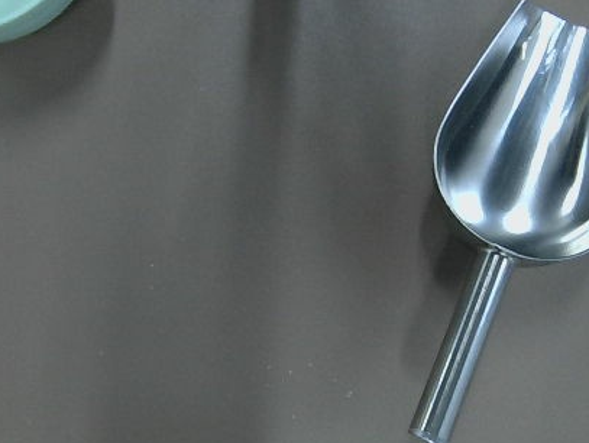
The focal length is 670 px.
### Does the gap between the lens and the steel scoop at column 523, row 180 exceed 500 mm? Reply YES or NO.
NO

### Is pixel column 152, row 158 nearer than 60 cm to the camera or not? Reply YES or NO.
YES

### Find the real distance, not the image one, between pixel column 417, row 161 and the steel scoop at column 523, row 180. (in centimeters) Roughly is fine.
around 6 cm

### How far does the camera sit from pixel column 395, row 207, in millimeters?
around 362 mm

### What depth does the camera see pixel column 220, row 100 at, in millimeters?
around 374 mm

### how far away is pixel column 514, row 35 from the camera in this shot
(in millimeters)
around 349 mm

